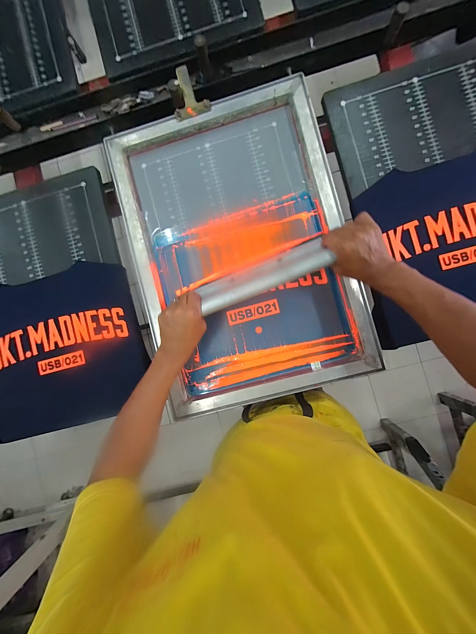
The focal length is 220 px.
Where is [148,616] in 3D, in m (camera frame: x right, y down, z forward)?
(-0.066, 0.221, 0.163)

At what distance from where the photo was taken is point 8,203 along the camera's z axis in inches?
21.73

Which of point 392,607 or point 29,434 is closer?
point 392,607

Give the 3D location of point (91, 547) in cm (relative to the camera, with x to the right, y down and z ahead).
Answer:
(-15.7, 24.8, 23.8)

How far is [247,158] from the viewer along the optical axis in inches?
20.05

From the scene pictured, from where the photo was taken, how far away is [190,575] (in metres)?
0.176

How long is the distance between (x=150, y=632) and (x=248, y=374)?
0.373 meters

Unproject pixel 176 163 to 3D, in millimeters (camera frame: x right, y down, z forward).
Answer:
(-144, -360, 521)

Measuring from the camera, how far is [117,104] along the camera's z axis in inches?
19.61

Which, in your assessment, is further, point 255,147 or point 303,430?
point 255,147

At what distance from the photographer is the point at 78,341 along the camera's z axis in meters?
0.530

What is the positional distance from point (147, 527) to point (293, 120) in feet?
2.490

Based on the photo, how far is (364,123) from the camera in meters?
0.488

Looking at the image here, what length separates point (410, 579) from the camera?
143 mm

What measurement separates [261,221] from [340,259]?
21.1 cm

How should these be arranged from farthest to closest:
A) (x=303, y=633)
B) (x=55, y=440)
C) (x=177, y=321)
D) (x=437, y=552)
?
(x=55, y=440)
(x=177, y=321)
(x=437, y=552)
(x=303, y=633)

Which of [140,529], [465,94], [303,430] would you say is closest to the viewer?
[140,529]

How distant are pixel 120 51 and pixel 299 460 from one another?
0.911 meters

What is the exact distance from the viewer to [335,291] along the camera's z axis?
49.4cm

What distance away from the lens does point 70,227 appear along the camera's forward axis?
537 millimetres

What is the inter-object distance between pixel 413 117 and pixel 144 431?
82.1 cm

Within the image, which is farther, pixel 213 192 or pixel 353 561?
pixel 213 192

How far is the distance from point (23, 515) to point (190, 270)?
6.153ft
